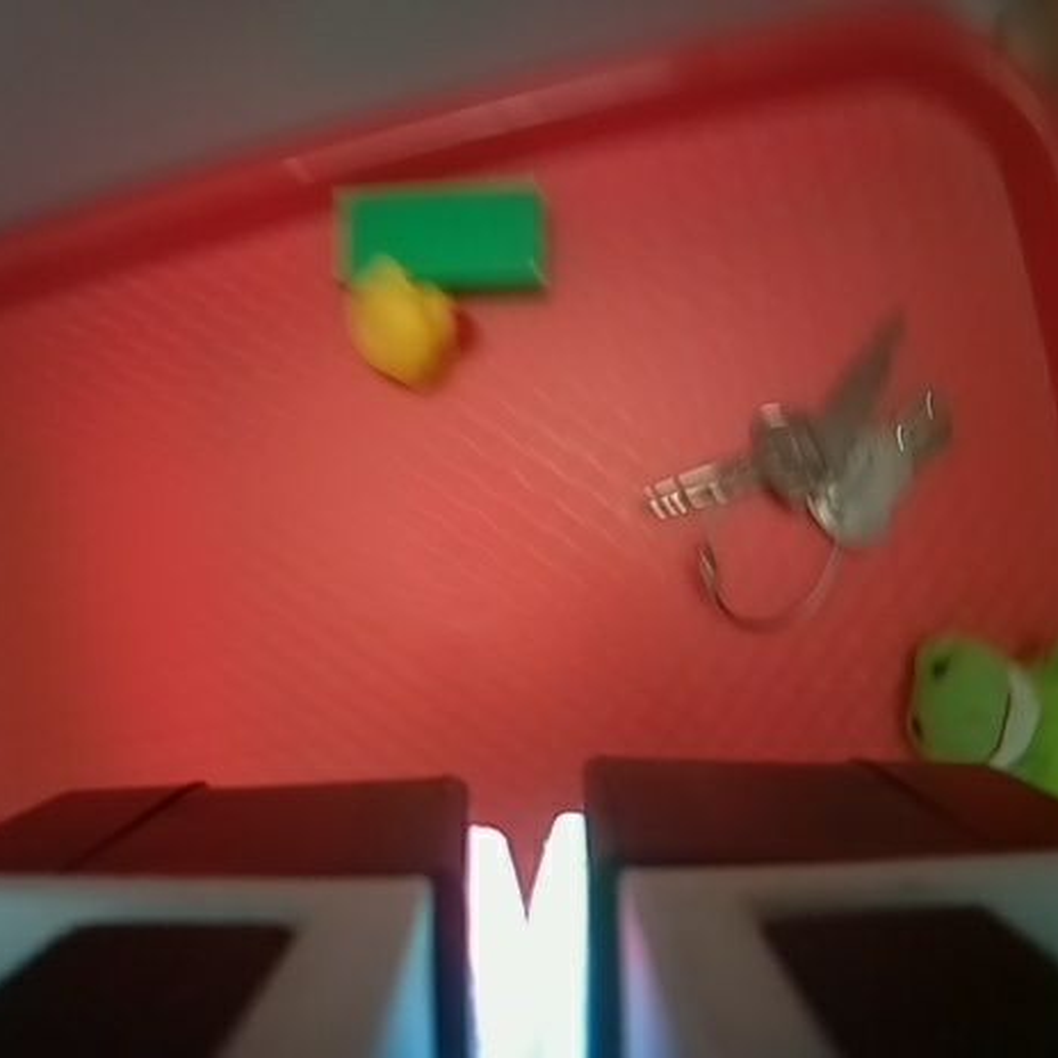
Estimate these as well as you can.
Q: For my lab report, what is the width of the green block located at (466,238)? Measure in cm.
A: 3.2 centimeters
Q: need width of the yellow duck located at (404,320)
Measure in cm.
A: 3.5 centimeters
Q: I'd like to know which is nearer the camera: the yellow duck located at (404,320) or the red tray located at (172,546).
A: The yellow duck
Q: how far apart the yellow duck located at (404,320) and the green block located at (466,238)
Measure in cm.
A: 3.3 centimeters
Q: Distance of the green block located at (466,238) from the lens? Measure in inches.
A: 8.7 inches
